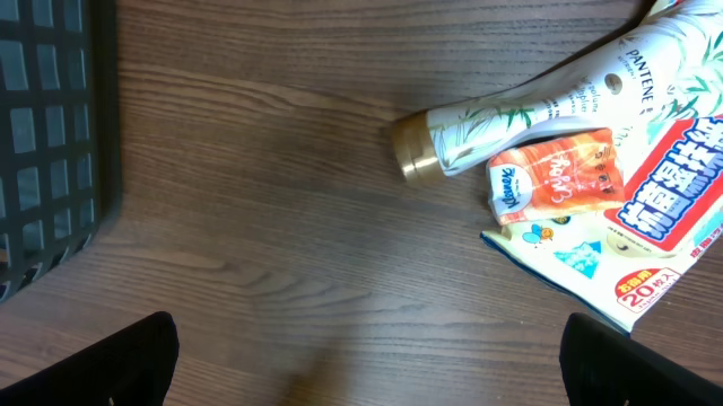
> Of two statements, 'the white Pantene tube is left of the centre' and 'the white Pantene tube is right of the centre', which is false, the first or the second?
the first
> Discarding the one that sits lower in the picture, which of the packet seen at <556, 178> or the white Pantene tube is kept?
the white Pantene tube
